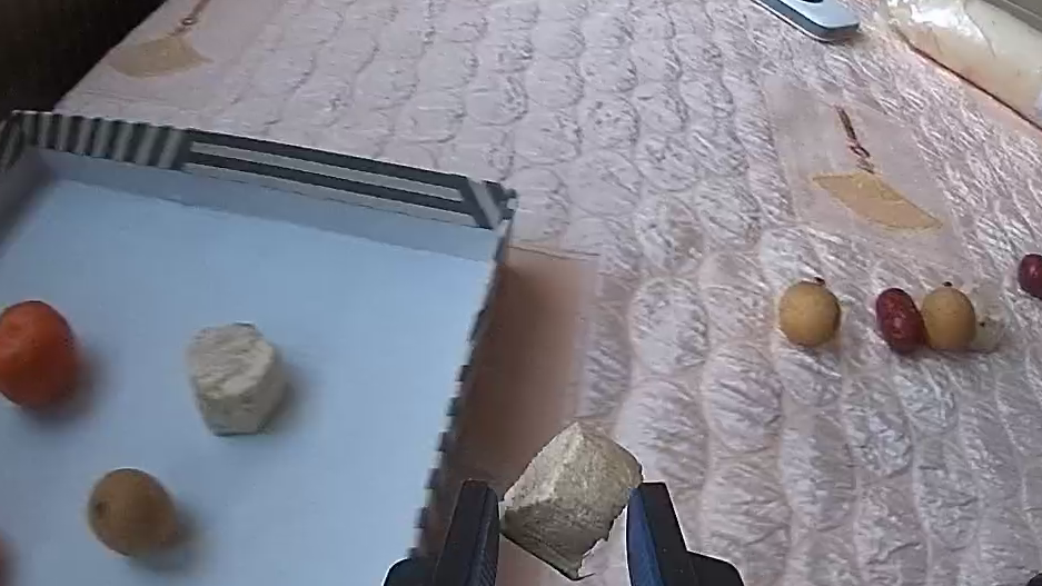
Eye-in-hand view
Q1. In standard pixel coordinates, does the pale cut fruit chunk have a larger x-coordinate than the brown round fruit near <130, 512>?
A1. Yes

Q2. A curtain drawn sideways across the camera's view hides the pale cut fruit chunk sooner than the brown round fruit near <130, 512>. Was it drawn from the left or right?
A2. Right

